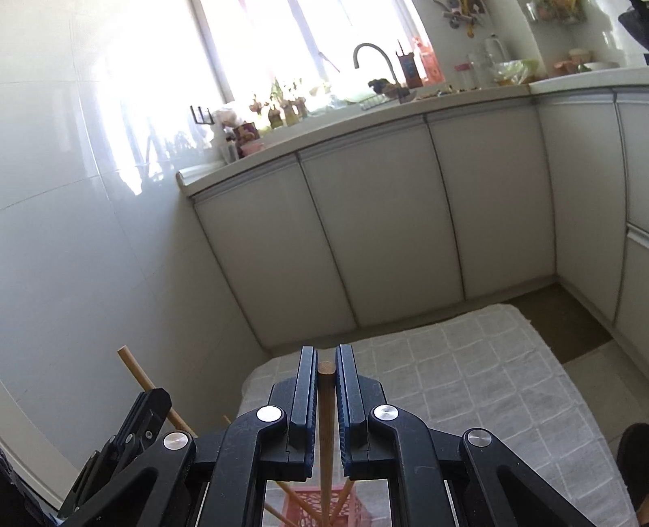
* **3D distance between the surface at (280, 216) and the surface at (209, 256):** 27.5 cm
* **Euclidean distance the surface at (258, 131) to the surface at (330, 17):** 71.4 cm
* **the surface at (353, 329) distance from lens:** 104.8 cm
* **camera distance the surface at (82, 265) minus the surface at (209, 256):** -47.9 cm
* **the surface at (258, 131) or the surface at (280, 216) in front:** The surface at (280, 216)
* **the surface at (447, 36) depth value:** 100.3 cm
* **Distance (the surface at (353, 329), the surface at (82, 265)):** 85.4 cm
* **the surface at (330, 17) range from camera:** 110.5 cm
